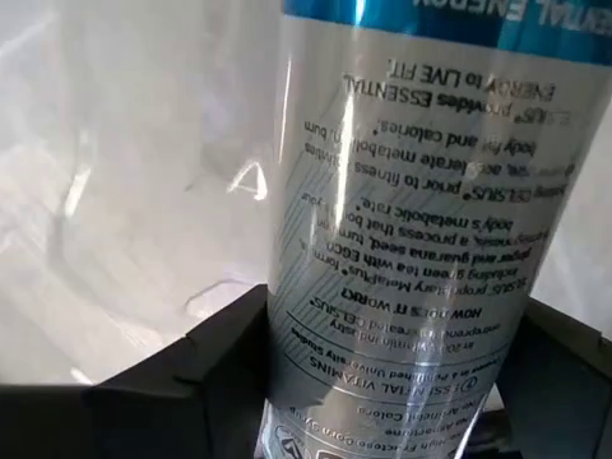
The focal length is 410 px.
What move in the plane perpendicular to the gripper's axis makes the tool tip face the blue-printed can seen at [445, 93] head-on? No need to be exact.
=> 0 in right and 2 in up in the end effector's frame.
